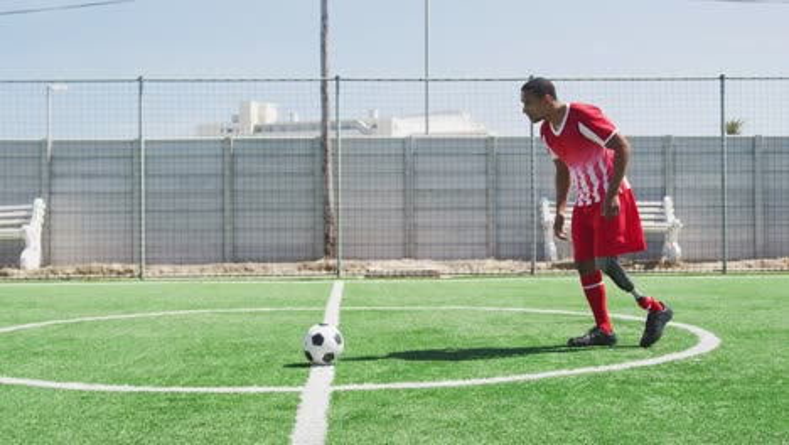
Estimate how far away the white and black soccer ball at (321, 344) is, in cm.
470.7
